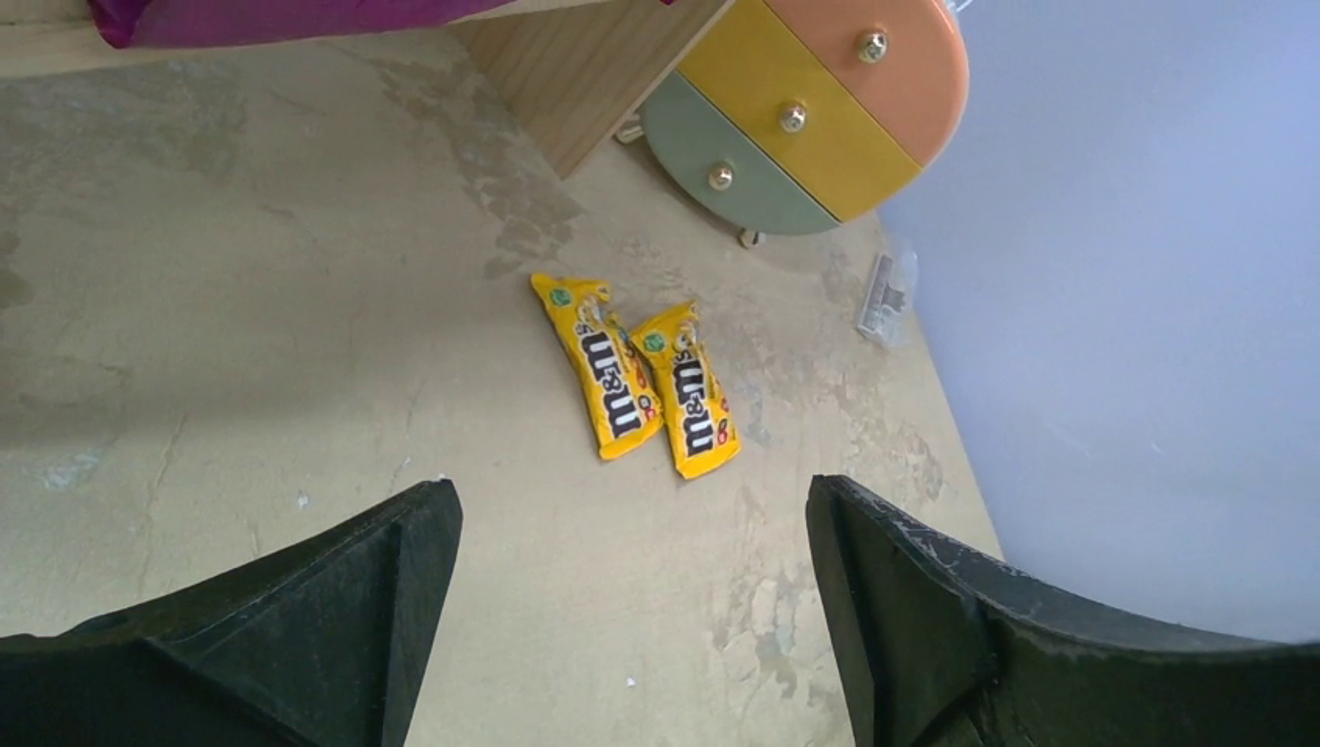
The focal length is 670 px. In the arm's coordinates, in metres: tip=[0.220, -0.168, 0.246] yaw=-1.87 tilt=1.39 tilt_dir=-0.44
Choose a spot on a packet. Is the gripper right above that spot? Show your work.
Packet: pixel (575, 296)
Where the gripper would land: (344, 629)
Gap right in the picture: about 0.094 m
Gap up in the picture: about 0.222 m
Picture right, in the arm's axes = (cos(yaw), sin(yaw)) = (cos(-1.87), sin(-1.87)) = (-0.295, -0.956)
Picture up, in the arm's axes = (-sin(yaw), cos(yaw)) = (0.956, -0.295)
Move = gap right * picture right + gap up * picture up = 0.094 * (-0.295, -0.956) + 0.222 * (0.956, -0.295) = (0.185, -0.155) m
Target = tip + move = (0.220, -0.168) + (0.185, -0.155) = (0.405, -0.323) m
Distance to move = sqrt(0.185^2 + (-0.155)^2) = 0.241 m
Lined up (within 0.02 m)? 0.241 >= 0.02, so no
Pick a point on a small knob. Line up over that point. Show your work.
Small knob: pixel (872, 42)
Where the gripper would land: (344, 629)
Gap right in the picture: about 0.197 m
Gap up in the picture: about 0.366 m
Picture right, in the arm's axes = (cos(yaw), sin(yaw)) = (cos(-1.87), sin(-1.87)) = (-0.295, -0.956)
Picture up, in the arm's axes = (-sin(yaw), cos(yaw)) = (0.956, -0.295)
Move = gap right * picture right + gap up * picture up = 0.197 * (-0.295, -0.956) + 0.366 * (0.956, -0.295) = (0.292, -0.296) m
Target = tip + move = (0.220, -0.168) + (0.292, -0.296) = (0.512, -0.464) m
Distance to move = sqrt(0.292^2 + (-0.296)^2) = 0.416 m
Lined up to begin with (within 0.02 m)? 0.416 >= 0.02, so no
